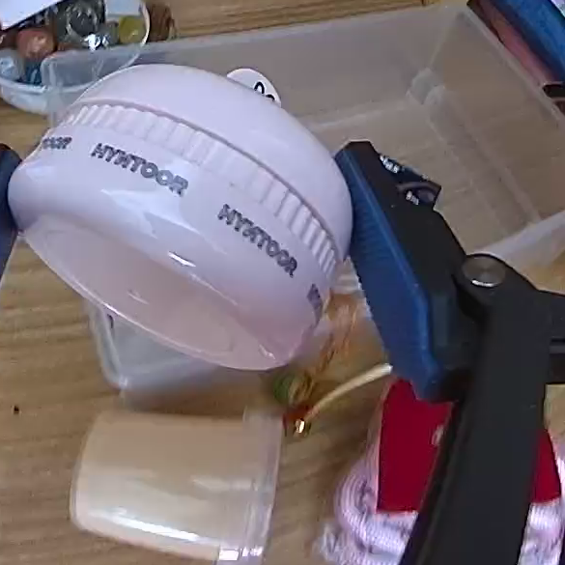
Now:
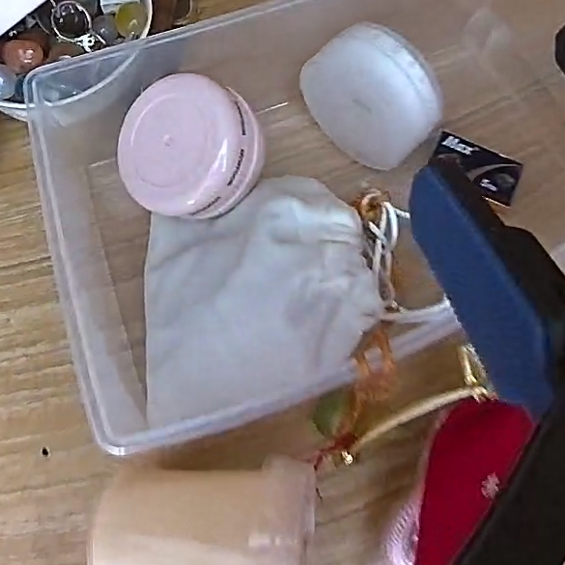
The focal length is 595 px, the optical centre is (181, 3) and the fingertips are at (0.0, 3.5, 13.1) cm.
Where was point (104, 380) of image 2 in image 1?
[111, 320]
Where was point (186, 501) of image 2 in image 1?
[171, 441]
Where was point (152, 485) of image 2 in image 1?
[138, 423]
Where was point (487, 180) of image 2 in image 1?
[411, 193]
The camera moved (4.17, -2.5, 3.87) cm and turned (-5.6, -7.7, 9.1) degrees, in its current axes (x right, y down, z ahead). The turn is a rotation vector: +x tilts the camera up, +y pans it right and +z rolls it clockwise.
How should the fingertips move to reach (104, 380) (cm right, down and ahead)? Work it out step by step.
Match in image 1: (111, 320)
Lens distortion: too large to triangulate
Depth by eye ≈ 15.8 cm
Right of the camera ≈ -2.4 cm
Down from the camera ≈ 11.8 cm
Offset = (right, down, depth) - fingertips = (-2.4, 11.8, 15.8) - (0.0, 3.5, 13.1) = (-2.4, 8.3, 2.7) cm
Between the fingers? no
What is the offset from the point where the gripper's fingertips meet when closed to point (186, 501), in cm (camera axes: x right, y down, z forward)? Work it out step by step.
Match in image 1: (171, 441)
Lens distortion: too large to triangulate
Depth by eye ≈ 13.6 cm
Right of the camera ≈ 0.2 cm
Down from the camera ≈ 15.4 cm
Offset = (right, down, depth) - fingertips = (0.2, 15.4, 13.6) - (0.0, 3.5, 13.1) = (0.2, 11.9, 0.5) cm
Between the fingers? no
